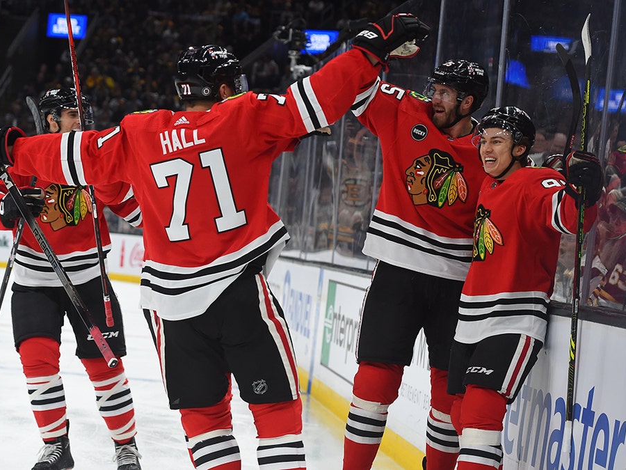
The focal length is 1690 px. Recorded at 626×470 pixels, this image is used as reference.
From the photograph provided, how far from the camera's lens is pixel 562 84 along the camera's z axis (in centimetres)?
580

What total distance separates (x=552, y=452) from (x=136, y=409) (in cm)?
459

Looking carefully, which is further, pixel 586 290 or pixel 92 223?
pixel 92 223

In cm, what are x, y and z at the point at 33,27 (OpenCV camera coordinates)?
(-562, -416, 3408)

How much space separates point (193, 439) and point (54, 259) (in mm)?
1730

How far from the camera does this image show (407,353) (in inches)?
212

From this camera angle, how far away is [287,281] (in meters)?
13.5

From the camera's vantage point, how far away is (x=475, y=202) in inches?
214

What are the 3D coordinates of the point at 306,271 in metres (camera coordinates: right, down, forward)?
(-0.05, 0.26, 12.01)

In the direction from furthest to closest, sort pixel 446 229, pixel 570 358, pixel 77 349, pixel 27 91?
pixel 27 91 → pixel 77 349 → pixel 446 229 → pixel 570 358

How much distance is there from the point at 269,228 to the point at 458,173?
124 cm

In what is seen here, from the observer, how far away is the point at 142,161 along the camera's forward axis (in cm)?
423

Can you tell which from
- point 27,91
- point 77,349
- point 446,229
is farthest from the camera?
point 27,91

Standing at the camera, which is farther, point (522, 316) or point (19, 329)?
point (19, 329)

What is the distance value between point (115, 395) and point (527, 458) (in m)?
1.90

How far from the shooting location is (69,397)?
9.34 m

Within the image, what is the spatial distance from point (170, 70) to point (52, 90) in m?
25.4

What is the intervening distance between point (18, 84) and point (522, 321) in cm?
2859

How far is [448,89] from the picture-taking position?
5465 mm

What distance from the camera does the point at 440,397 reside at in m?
5.53

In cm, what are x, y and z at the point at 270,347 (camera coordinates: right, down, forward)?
(-10, 28, 419)

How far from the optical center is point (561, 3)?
228 inches

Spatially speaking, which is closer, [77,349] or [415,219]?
[415,219]
